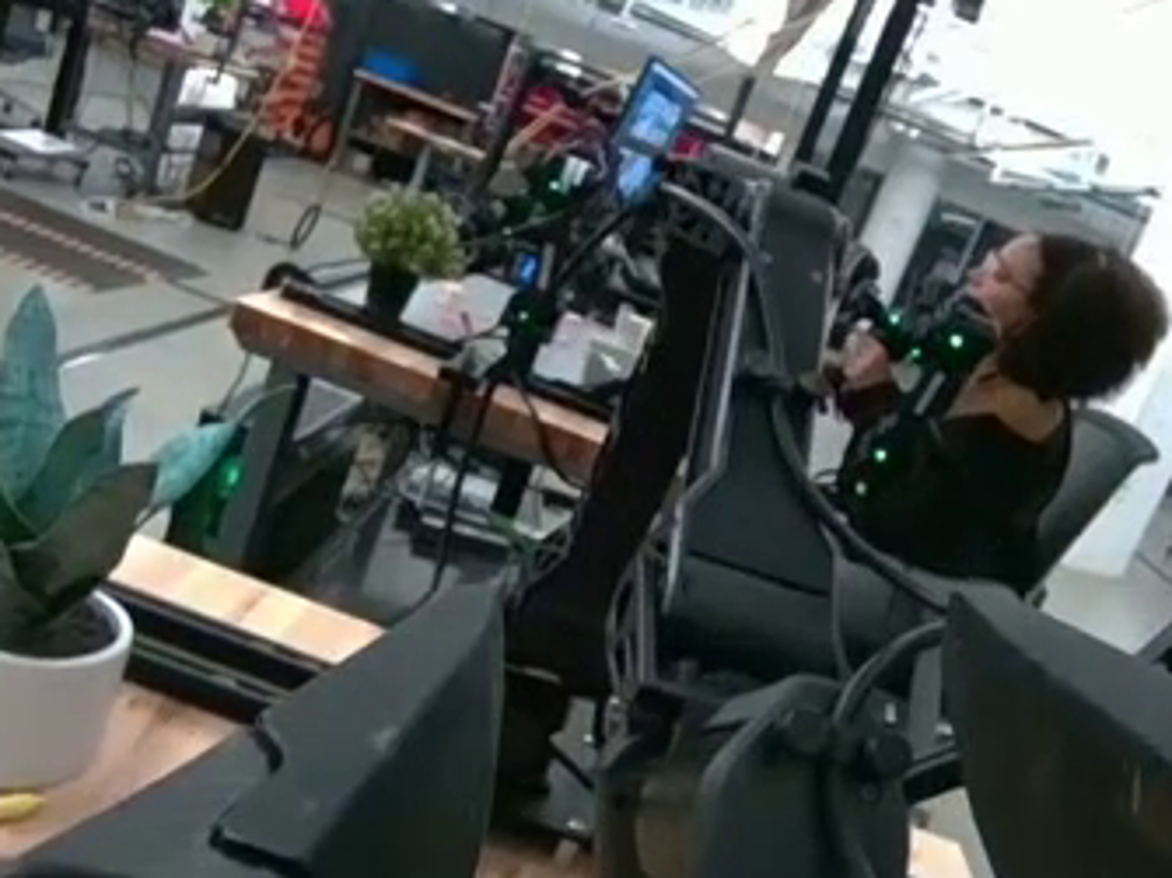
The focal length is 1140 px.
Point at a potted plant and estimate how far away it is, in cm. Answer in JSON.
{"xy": [40, 505], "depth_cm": 55.2}
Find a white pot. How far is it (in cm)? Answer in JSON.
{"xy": [8, 715], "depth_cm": 56.8}
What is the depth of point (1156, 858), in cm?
7.1
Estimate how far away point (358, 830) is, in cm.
6.3
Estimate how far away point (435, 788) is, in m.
0.08
